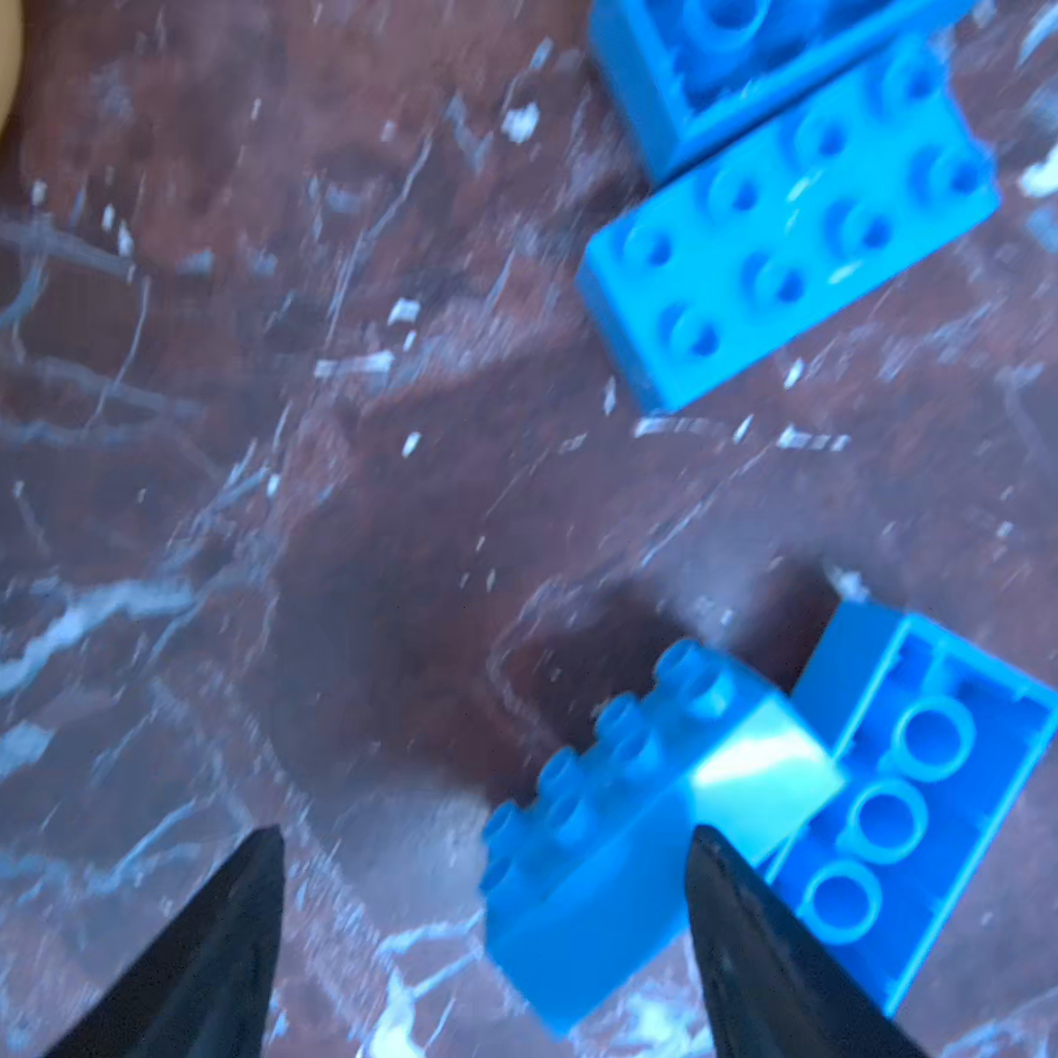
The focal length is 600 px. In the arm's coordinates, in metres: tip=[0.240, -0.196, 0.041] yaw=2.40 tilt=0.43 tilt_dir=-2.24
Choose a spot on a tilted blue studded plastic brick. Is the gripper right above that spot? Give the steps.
Tilted blue studded plastic brick: pixel (602, 825)
Where the gripper would land: (483, 769)
Offset right in the image ≈ 0.021 m
Offset up in the image ≈ 0.003 m
Image right, in the arm's axes = (cos(yaw), sin(yaw)) = (cos(2.40), sin(2.40)) = (-0.737, 0.675)
Image up, in the arm's axes = (-sin(yaw), cos(yaw)) = (-0.675, -0.737)
Move = offset right × image right + offset up × image up = 0.021 × (-0.737, 0.675) + 0.003 × (-0.675, -0.737) = (-0.018, 0.012) m
Target = tip + move = (0.240, -0.196) + (-0.018, 0.012) = (0.222, -0.184) m
Distance to move = √((-0.018)² + 0.012²) = 0.022 m
Lined up (within 0.02 m)? 0.022 ≥ 0.02, so no
